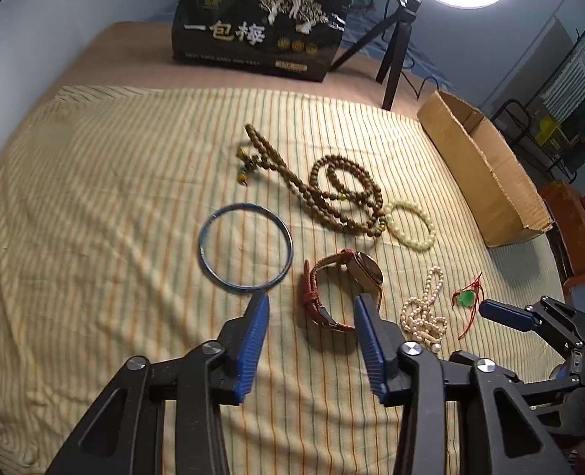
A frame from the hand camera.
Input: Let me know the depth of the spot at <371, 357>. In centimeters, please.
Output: 8.0 cm
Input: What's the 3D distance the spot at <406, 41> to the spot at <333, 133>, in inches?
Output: 8.4 in
